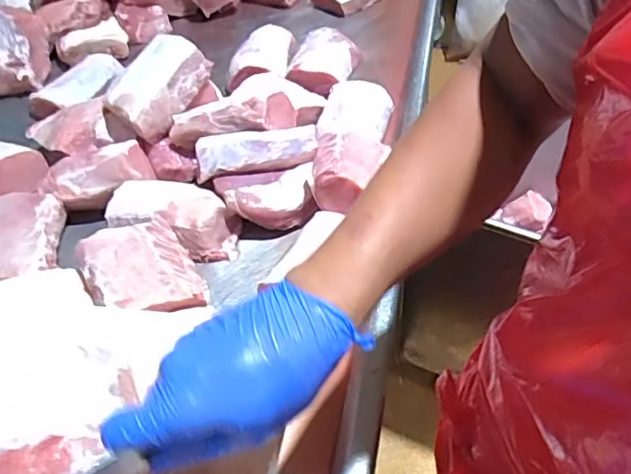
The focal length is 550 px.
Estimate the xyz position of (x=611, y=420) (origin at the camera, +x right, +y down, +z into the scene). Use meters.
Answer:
(0.109, 0.068, 0.194)

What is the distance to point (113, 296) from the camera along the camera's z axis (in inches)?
25.76

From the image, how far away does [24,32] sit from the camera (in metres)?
1.147

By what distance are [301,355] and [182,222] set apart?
48.6 cm

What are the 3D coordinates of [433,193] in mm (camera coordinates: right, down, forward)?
(77, -28, 351)

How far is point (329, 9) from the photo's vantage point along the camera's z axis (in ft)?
4.224

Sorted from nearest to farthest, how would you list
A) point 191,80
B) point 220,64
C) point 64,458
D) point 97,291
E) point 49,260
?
1. point 64,458
2. point 97,291
3. point 49,260
4. point 191,80
5. point 220,64

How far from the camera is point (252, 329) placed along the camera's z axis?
0.318 metres

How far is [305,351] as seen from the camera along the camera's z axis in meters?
0.310

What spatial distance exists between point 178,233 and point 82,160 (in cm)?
19.8

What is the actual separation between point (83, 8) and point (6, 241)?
0.616 m

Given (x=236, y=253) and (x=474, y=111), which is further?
(x=236, y=253)

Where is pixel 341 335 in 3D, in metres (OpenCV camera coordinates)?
(0.016, 0.056, 0.316)

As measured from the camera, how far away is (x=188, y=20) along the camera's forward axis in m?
1.319

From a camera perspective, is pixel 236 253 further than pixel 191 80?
No

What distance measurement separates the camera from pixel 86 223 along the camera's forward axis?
0.860 metres

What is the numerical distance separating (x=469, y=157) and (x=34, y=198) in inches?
26.75

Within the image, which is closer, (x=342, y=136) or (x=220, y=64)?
(x=342, y=136)

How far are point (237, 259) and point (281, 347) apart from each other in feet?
1.564

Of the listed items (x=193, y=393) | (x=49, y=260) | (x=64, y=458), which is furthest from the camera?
(x=49, y=260)

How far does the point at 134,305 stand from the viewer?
0.646 metres

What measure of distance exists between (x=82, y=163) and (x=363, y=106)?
43.8cm

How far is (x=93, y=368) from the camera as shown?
0.406 meters
